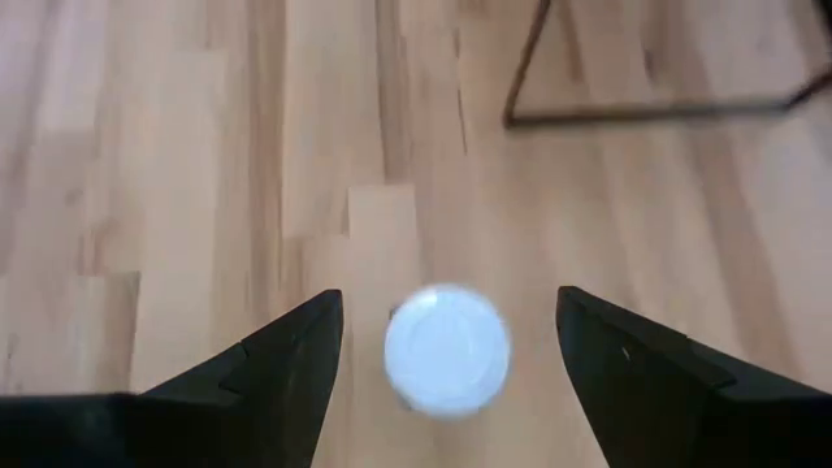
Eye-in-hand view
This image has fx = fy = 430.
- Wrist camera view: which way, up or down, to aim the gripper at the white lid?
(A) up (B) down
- (B) down
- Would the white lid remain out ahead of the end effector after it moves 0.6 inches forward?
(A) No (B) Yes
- (B) Yes
